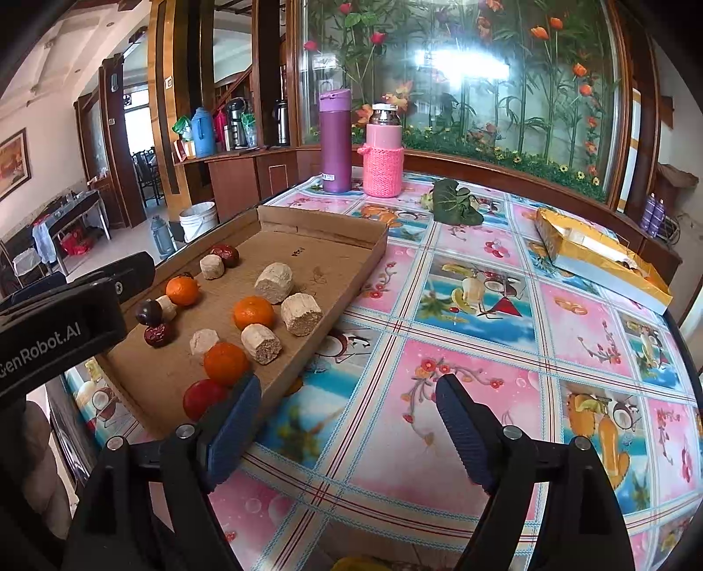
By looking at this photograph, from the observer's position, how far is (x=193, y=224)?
1630mm

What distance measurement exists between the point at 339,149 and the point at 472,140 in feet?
3.306

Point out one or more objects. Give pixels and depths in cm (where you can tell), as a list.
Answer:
- shallow cardboard tray (325,223): 33.6 cm
- green leafy vegetable (452,204): 39.8 cm
- yellow box (598,251)
- purple flask (334,140): 45.8 cm
- red tomato (203,397): 14.2 cm
- pink knit-sleeved bottle (383,149): 43.0 cm

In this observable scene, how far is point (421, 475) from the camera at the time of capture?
0.433 feet

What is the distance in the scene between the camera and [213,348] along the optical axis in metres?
0.171

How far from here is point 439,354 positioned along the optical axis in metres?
0.205

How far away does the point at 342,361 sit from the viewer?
201 mm

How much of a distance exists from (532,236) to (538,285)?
0.592ft

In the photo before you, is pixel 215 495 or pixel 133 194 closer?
pixel 215 495

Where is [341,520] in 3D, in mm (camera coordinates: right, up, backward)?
(-4, -118, -112)

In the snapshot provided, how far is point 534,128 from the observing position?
0.884 m

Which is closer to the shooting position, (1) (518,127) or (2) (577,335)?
(2) (577,335)

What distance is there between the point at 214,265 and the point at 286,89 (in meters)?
1.439

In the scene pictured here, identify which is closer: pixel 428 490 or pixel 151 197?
pixel 428 490

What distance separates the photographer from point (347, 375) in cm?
19.1

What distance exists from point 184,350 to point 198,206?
79.84 inches

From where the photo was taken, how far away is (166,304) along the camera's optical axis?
8.50 inches

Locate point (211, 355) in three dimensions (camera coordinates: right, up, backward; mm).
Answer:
(-93, -36, -167)
